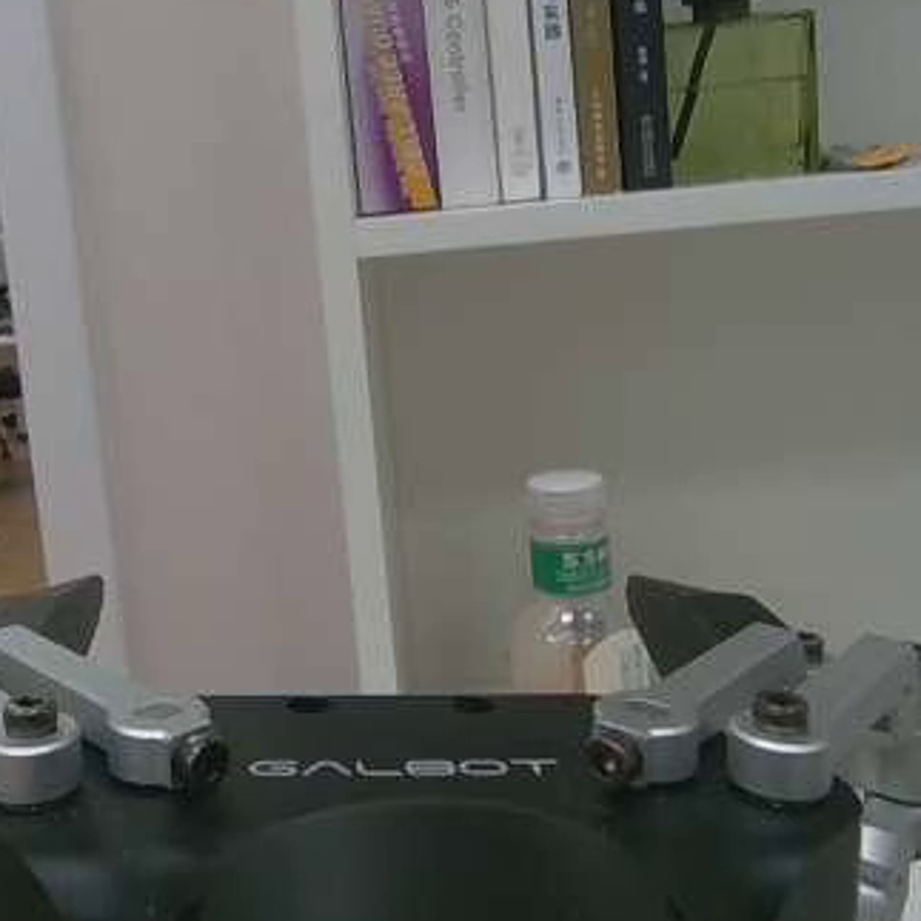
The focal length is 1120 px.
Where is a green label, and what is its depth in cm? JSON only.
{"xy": [568, 566], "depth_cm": 56.6}
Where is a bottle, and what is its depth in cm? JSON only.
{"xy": [574, 640], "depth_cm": 56.3}
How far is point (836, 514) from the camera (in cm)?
77.1
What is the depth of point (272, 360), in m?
0.799
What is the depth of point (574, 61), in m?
0.566
